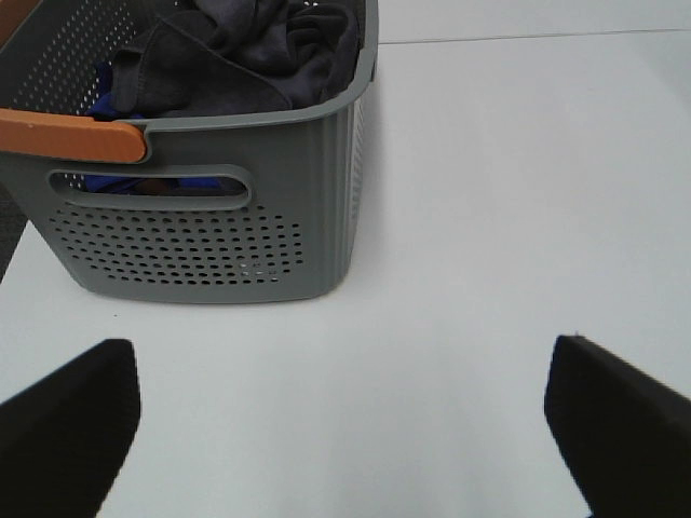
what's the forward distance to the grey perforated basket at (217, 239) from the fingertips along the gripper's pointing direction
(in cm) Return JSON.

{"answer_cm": 23.6}

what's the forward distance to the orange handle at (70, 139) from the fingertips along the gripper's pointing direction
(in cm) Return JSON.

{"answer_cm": 18.6}

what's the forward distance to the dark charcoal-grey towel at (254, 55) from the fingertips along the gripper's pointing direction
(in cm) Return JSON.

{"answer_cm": 43.0}

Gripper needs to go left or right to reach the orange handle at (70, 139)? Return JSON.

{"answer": "left"}

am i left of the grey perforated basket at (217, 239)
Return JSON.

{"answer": false}

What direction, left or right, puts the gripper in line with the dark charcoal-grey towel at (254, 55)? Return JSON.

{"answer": "left"}

